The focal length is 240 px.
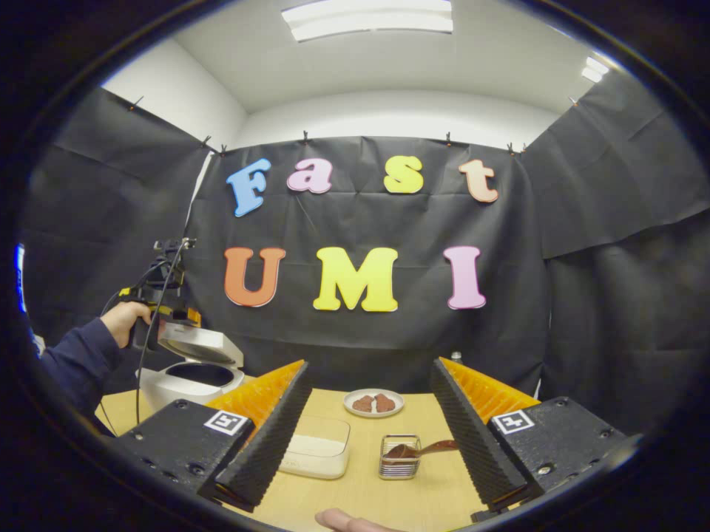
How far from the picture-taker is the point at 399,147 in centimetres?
112.8

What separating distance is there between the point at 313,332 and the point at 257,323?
0.265 meters

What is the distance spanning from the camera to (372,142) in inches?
44.84

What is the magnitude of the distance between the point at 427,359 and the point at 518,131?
6.702 feet

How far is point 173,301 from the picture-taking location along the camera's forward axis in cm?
35.9

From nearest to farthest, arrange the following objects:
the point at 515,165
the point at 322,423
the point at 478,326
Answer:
the point at 322,423
the point at 478,326
the point at 515,165

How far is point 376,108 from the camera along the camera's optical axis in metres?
1.502

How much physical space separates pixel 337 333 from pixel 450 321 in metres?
0.491

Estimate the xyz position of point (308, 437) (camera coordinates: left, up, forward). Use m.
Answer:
(0.128, -0.493, 0.445)

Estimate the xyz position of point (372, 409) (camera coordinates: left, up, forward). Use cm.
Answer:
(-4.7, -51.5, 62.0)

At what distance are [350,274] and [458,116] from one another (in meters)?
1.626

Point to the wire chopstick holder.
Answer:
[399, 467]

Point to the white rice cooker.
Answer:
[188, 377]

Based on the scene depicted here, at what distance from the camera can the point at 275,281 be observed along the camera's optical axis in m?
1.018

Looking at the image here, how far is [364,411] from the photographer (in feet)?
1.979

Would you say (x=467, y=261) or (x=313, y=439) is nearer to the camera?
(x=313, y=439)

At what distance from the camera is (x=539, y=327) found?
82.8 centimetres

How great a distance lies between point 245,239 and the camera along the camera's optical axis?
106.0 cm

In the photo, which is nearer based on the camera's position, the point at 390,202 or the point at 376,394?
the point at 376,394

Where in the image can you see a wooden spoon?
[435,447]
